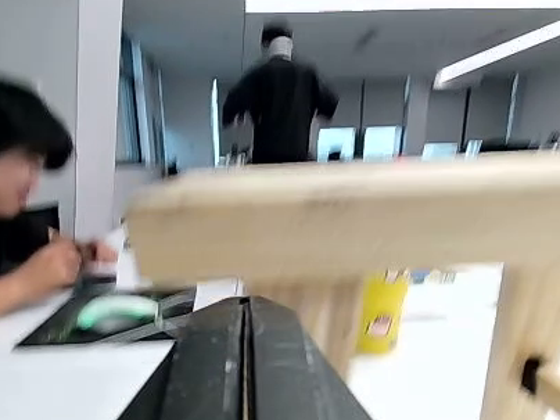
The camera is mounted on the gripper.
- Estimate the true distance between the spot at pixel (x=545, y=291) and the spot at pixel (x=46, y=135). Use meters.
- Around 0.714 m.
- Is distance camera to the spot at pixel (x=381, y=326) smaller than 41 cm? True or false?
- false
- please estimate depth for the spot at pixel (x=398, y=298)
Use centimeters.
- It's 51.3 cm away.
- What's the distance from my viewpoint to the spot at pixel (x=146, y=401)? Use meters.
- 0.058 m or so.
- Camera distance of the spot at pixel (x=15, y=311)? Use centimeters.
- The depth is 66.4 cm.
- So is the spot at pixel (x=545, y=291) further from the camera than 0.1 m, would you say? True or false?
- true
